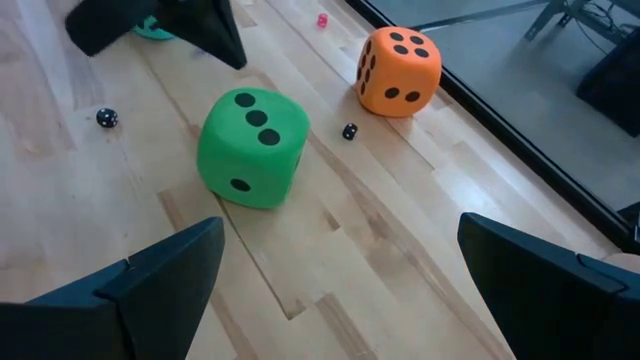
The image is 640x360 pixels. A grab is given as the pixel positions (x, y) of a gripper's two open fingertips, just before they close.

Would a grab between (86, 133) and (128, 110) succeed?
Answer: Yes

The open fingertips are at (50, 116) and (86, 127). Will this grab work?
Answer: No

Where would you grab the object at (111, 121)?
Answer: [[86, 127], [129, 116]]

